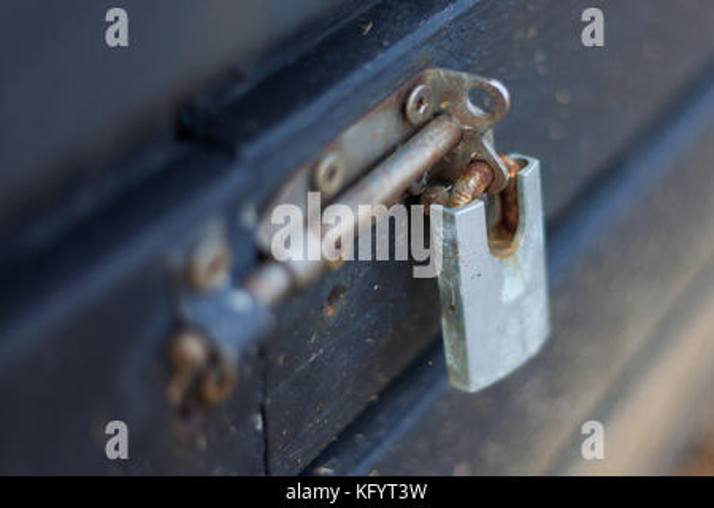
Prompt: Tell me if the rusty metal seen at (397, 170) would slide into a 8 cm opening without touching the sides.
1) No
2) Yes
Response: 2) Yes

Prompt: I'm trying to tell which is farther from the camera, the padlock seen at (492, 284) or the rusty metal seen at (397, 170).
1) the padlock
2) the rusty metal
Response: 1) the padlock

